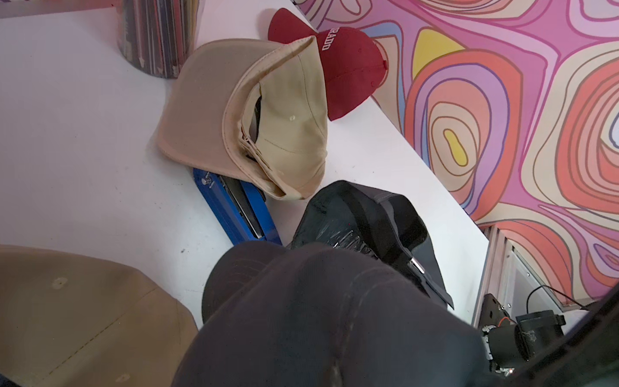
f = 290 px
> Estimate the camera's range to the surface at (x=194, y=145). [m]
The surface at (x=194, y=145) sits about 0.353 metres away.
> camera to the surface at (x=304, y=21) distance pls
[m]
0.625 metres from the camera.
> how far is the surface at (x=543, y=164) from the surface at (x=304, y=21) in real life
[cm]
I get 56.5 centimetres.
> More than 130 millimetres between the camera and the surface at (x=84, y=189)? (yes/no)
Yes.
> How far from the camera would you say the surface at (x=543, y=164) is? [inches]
22.0 inches from the camera.
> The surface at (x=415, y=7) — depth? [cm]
58.4 centimetres from the camera.
